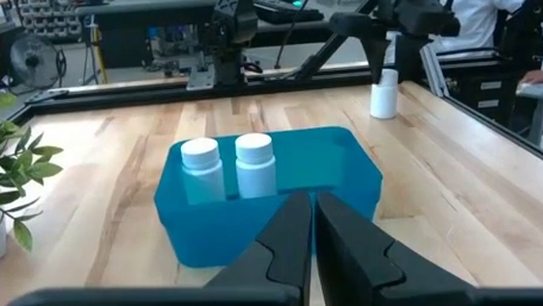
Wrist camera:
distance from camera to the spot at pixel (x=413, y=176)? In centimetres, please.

about 43.3 cm

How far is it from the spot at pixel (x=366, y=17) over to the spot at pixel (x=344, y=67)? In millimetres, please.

about 250 mm

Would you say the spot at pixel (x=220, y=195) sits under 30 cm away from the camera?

no

